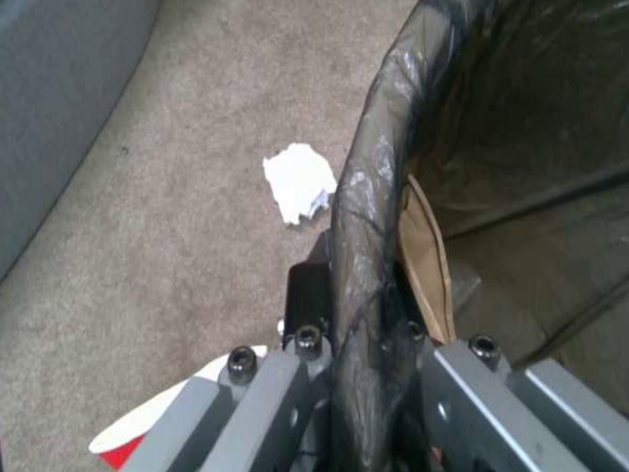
What depth would a depth sensor at the camera report for the surface at (161,278)? In centimetres, please. Answer: 46.3
Find the depth of the surface at (111,247). In centimetres, please. Answer: 47.6
please estimate depth for the surface at (350,79)
In centimetres, please. Answer: 63.3
From this vantage point, how far off is the surface at (70,91)? In centimetres, please. Answer: 47.5
Which of the surface at (303,10) and the surface at (36,59) is the camera farther from? Answer: surface at (303,10)
Compute the depth of the surface at (221,286) in camera coordinates. In centimetres, please. Answer: 46.1
How much distance lies between the surface at (161,278) and the surface at (70,91), point to point? In centimetres, please. Answer: 23.9
What distance separates the surface at (303,10) from the surface at (36,59)? In centimetres, please. Answer: 48.0
